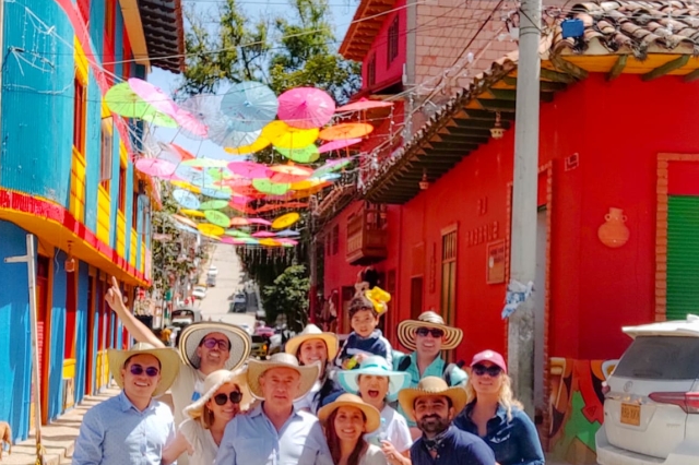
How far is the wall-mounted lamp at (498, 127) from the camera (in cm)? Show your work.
Edge pixels: (500, 113), (492, 138)
Actual span ≈ 35.5 cm
Apparent span = √((500 - 492)² + (138 - 113)²) = 26 px
Focal length ≈ 1040 px
Depth = focal length × actual span / apparent span = 1040 × 35.5 / 26 = 1420.0 cm
